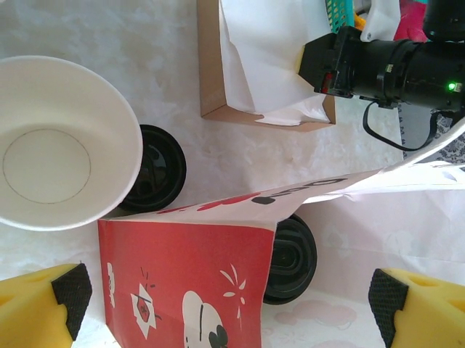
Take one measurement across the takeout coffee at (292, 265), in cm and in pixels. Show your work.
True span: about 8.0 cm
Opposite edges: (286, 302), (301, 219)
Span in pixels = sqrt((301 - 286)^2 + (302 - 219)^2) = 84 px
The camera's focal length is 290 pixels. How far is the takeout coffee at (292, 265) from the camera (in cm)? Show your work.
Depth = focal length * true span / span in pixels = 290 * 8.0 / 84 = 27.6 cm
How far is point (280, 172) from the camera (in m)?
0.445
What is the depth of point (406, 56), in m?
0.254
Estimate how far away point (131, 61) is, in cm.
32.9
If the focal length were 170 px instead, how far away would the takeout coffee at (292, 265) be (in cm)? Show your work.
Depth = focal length * true span / span in pixels = 170 * 8.0 / 84 = 16.2 cm
